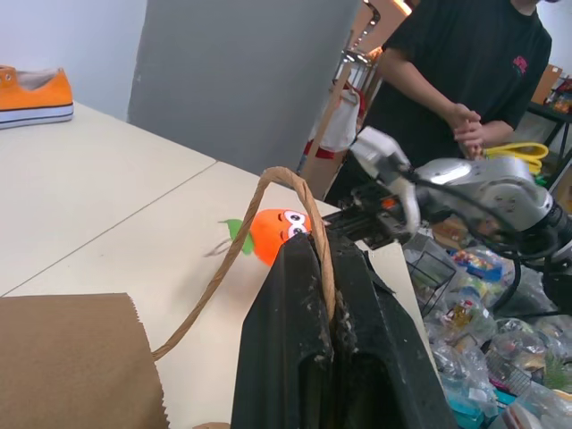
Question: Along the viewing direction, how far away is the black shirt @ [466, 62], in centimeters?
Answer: 94.5 centimeters

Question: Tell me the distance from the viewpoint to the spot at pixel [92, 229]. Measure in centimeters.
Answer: 36.7 centimeters

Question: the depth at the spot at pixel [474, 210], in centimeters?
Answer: 33.8 centimeters

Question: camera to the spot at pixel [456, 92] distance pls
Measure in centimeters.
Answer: 97.3 centimeters

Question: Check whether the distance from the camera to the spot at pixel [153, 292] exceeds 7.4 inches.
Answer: yep

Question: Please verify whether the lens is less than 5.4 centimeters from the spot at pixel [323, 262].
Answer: nope

